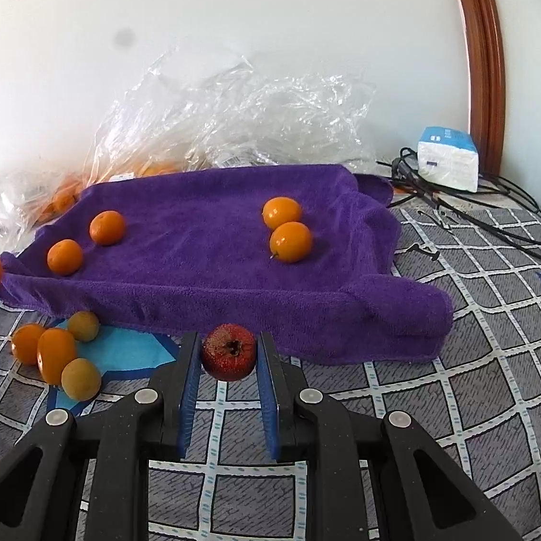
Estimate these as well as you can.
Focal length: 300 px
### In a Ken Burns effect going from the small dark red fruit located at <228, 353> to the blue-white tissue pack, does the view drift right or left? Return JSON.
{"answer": "right"}

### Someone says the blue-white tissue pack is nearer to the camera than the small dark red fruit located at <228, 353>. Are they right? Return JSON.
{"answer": "no"}

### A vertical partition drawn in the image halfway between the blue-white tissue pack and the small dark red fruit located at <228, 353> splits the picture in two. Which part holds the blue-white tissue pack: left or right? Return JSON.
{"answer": "right"}

